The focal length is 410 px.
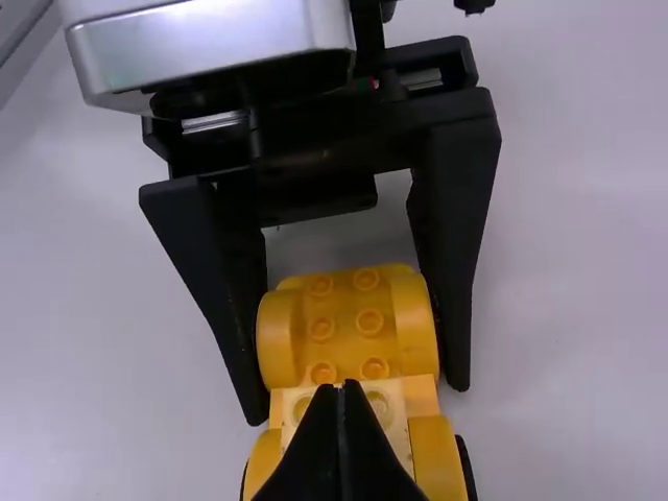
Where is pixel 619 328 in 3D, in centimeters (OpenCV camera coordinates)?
(9.2, 2.4, 13.1)

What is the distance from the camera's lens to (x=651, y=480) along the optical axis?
10.8 cm

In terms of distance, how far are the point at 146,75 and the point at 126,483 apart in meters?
0.130

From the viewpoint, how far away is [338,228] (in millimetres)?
176

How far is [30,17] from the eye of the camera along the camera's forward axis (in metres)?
0.358

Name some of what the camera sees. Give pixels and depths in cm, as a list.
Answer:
- pale block [392, 402]: 10.3 cm

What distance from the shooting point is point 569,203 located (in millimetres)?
161

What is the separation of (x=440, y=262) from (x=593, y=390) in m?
0.063

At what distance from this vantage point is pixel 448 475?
0.089m

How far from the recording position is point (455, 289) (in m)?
0.115

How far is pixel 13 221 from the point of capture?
0.730ft

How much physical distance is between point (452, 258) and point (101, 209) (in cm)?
18.6

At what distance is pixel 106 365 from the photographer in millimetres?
160

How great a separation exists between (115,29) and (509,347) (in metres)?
0.134

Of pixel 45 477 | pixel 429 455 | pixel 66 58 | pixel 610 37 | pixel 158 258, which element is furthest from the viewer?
pixel 66 58

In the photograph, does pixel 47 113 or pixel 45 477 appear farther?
pixel 47 113

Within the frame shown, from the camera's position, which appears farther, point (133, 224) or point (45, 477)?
point (133, 224)

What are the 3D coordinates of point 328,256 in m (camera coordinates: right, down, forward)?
(-0.003, 0.000, 0.169)
